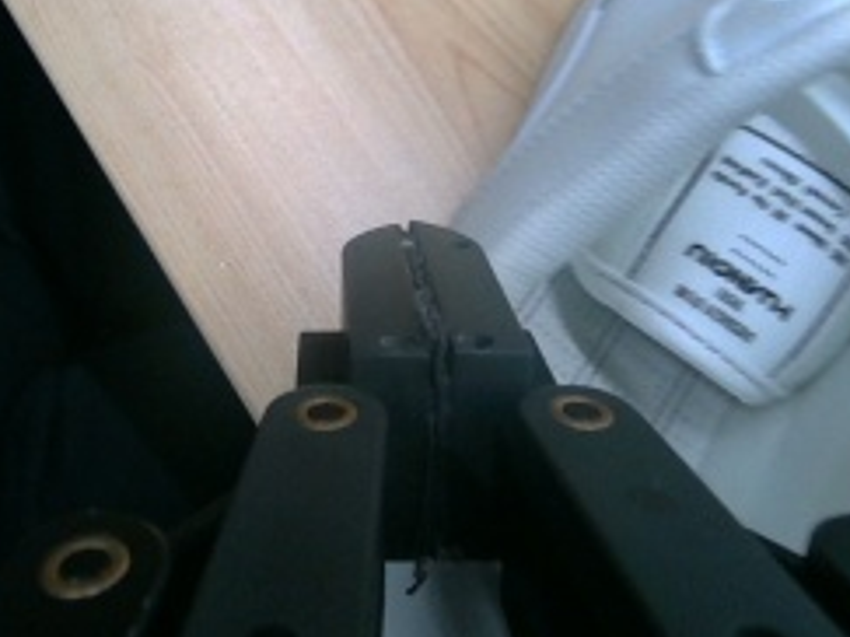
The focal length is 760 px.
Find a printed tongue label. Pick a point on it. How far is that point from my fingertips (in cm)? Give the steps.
Where the fingertips would meet: pixel (401, 288), depth ~ 11.2 cm
Printed tongue label: pixel (767, 236), depth ~ 16.8 cm
Ahead = object depth - fingertip depth = 16.8 - 11.2 = 5.6 cm
Right of the fingertips ~ 8.6 cm
Down from the fingertips ~ -0.8 cm
Straight-line distance = sqrt(ahead**2 + right**2 + down**2) = sqrt(5.6**2 + 8.6**2 + (-0.8)**2) = 10.3 cm
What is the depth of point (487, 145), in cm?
20.9
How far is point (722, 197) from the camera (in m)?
0.169
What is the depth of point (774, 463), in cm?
17.2
